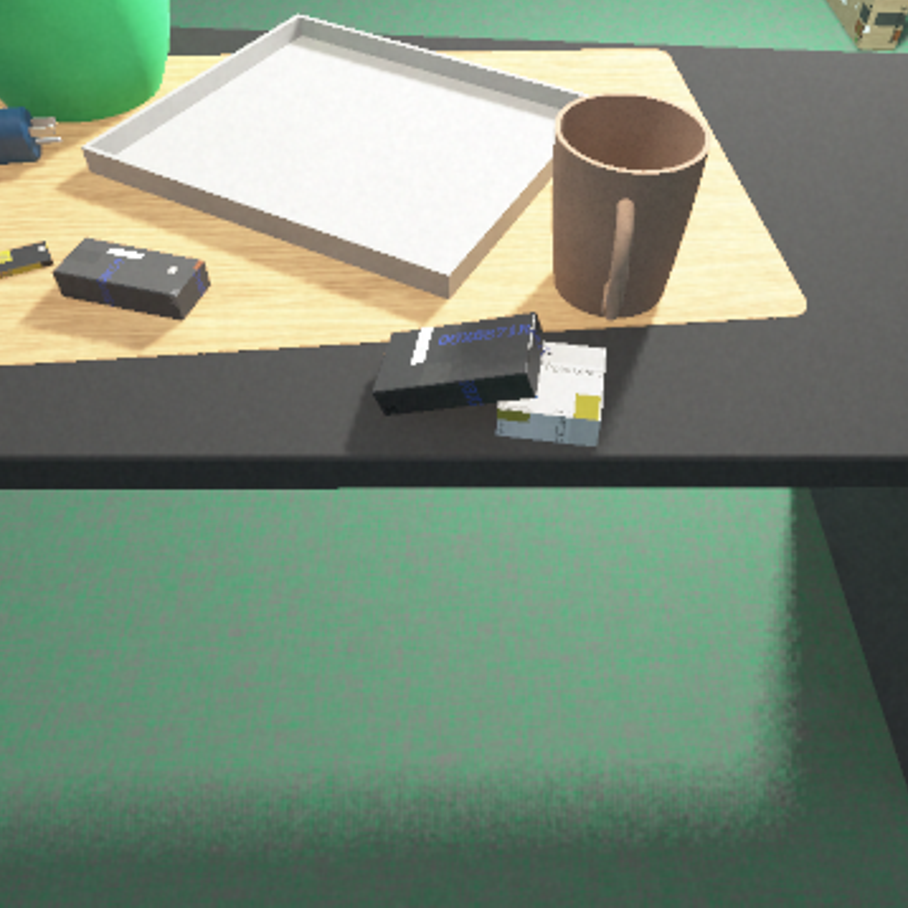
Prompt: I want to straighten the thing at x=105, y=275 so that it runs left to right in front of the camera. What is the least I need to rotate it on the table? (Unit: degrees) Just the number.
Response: 16

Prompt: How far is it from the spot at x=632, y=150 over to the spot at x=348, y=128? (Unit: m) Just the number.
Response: 0.256

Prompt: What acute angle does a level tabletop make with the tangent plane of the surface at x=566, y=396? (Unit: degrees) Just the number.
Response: 0

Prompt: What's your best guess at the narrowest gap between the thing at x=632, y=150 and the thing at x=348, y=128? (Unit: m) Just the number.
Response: 0.045

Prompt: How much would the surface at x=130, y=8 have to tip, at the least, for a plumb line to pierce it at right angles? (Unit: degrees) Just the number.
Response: 85

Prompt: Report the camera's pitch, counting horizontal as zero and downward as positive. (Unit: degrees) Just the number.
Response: 50

